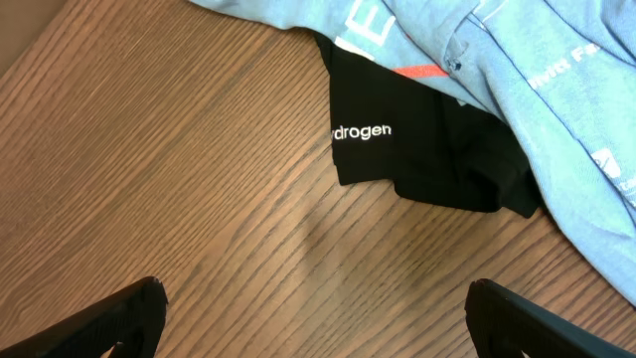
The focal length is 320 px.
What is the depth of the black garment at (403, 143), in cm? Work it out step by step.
Real span ≈ 14.7 cm
Endpoints: (331, 109), (536, 206)
Span in pixels = √((536 - 331)² + (206 - 109)²) = 227 px
Distance = focal length · real span / span in pixels = 320 · 14.7 / 227 = 20.7 cm
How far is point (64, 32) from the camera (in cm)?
28.4
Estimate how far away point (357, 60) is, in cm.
22.7
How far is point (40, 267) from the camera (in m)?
0.277
